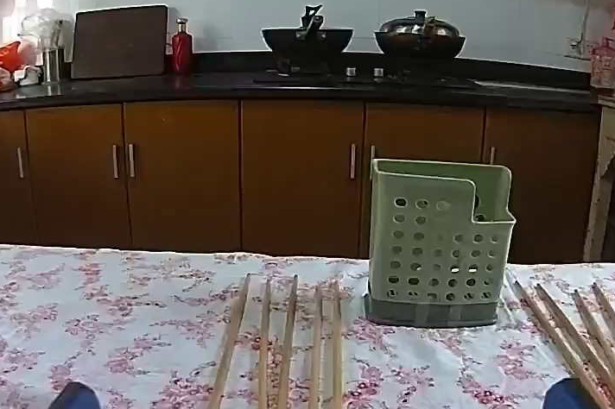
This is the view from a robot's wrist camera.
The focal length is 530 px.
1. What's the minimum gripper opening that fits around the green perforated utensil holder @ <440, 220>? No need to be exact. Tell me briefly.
The physical width of the green perforated utensil holder @ <440, 220> comes out to 13 cm.
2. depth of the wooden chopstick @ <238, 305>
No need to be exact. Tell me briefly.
From where the picture was taken, the wooden chopstick @ <238, 305> is about 51 cm away.
